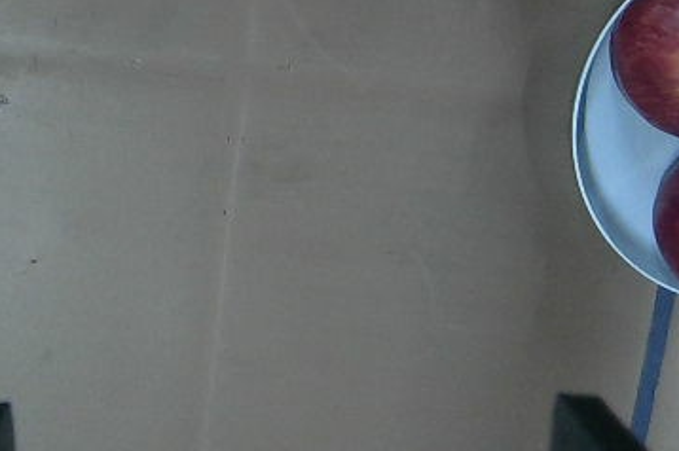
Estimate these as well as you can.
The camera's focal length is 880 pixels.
How deep is the plate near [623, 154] relative to the fingertips, in the gripper's pointing direction?
Answer:
The plate is 11.2 in ahead.
I'm aiming for the plate: left or right from here?
Answer:
Going by the photo, right.
From the gripper's perspective, how far above or below its aim is the plate?
Answer:
Around 0.2 in up, I think.
